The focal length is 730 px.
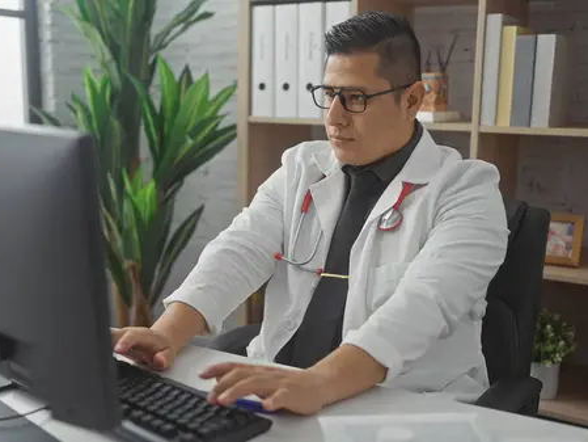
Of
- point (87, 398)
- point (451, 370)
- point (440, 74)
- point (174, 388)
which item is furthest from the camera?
point (440, 74)

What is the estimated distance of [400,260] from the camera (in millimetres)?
1475

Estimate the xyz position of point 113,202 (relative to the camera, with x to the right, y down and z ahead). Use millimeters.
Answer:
(-628, -64, 2521)

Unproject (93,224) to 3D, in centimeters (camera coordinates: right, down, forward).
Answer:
(-19, 0, 68)

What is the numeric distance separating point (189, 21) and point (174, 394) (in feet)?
5.80

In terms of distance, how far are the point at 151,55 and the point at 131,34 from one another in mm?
117

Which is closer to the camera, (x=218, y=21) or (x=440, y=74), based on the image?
(x=440, y=74)

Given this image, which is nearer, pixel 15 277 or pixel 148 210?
pixel 15 277

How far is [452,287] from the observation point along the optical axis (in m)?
1.31

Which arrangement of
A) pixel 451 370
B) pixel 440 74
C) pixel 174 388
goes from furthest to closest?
pixel 440 74 > pixel 451 370 > pixel 174 388

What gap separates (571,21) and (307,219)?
4.39 feet

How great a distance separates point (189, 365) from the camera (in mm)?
1226

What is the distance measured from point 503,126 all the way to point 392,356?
4.02 feet

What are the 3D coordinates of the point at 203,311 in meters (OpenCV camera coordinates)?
(-0.18, 0.18, 1.43)

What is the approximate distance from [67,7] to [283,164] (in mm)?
1206

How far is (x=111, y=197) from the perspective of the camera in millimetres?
2511

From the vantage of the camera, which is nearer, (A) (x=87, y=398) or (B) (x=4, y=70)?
(A) (x=87, y=398)

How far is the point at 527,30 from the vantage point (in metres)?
2.18

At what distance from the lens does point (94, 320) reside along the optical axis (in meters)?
0.70

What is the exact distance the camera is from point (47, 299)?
0.72 m

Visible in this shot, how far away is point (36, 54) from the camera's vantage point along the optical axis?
3.09 meters

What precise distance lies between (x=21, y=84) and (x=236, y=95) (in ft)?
3.29

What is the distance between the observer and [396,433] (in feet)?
3.22
